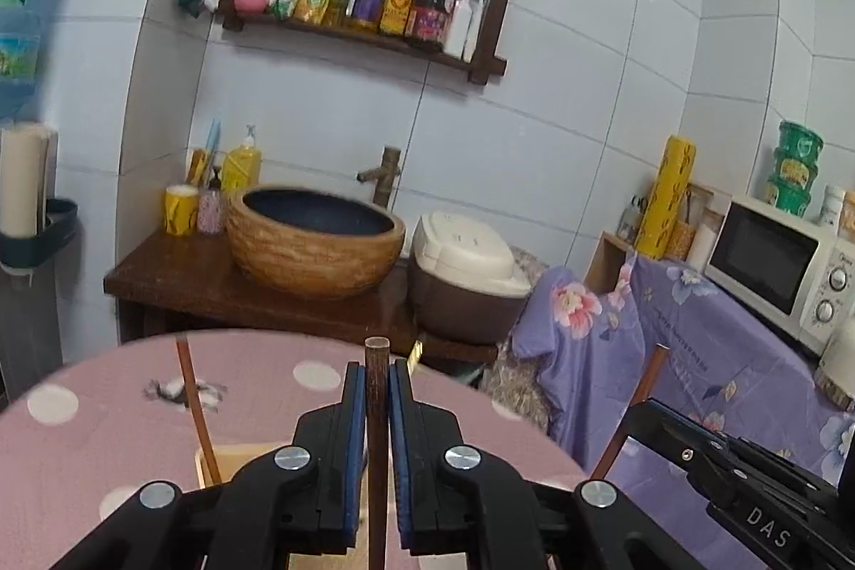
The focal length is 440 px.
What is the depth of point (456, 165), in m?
1.177
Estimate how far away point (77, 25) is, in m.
0.597
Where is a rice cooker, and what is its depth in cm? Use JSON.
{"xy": [465, 275], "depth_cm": 75.2}
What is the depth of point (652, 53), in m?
1.078
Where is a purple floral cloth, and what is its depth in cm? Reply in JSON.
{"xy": [602, 366], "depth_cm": 82.7}
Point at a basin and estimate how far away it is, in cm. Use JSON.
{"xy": [316, 240], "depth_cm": 76.4}
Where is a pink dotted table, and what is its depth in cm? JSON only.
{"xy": [90, 468], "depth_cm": 35.1}
